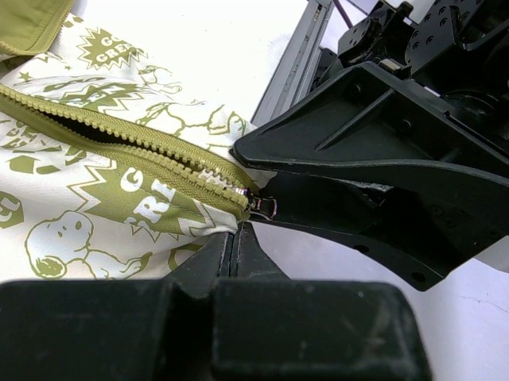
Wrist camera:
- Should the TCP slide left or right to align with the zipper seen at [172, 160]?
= left
